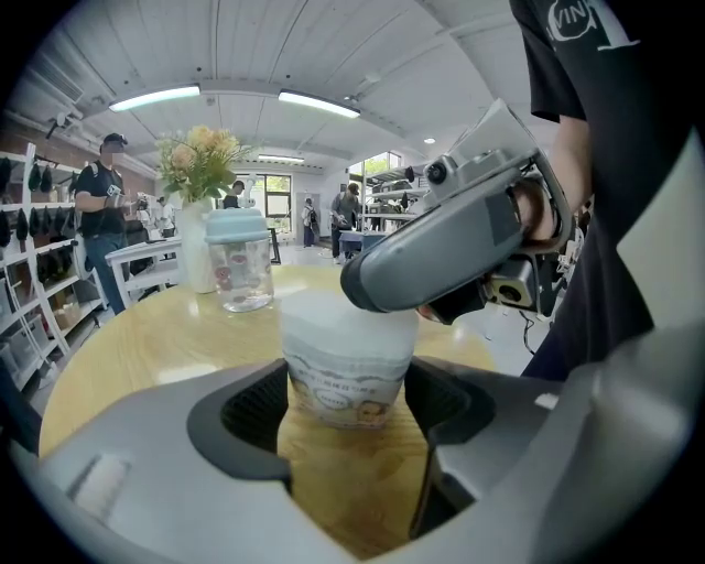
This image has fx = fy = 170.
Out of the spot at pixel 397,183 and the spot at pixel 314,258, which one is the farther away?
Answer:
For the spot at pixel 397,183 versus the spot at pixel 314,258, the deeper object is the spot at pixel 314,258.
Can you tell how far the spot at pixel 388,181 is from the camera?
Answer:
The depth of the spot at pixel 388,181 is 3.30m.
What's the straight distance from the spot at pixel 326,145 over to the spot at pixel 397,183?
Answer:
The 3D distance between the spot at pixel 326,145 and the spot at pixel 397,183 comes to 2.53m.
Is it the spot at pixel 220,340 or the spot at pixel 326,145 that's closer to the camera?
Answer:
From the camera's viewpoint, the closer of the spot at pixel 220,340 and the spot at pixel 326,145 is the spot at pixel 220,340.
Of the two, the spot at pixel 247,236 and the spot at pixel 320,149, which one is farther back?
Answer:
In terms of distance to the camera, between the spot at pixel 247,236 and the spot at pixel 320,149 the larger belongs to the spot at pixel 320,149.
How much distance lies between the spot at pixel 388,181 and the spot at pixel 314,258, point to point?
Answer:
Straight-line distance, the spot at pixel 388,181 to the spot at pixel 314,258: 2.45m.
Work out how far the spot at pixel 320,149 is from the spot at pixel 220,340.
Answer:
The distance separating the spot at pixel 320,149 and the spot at pixel 220,340 is roughly 5.14m.
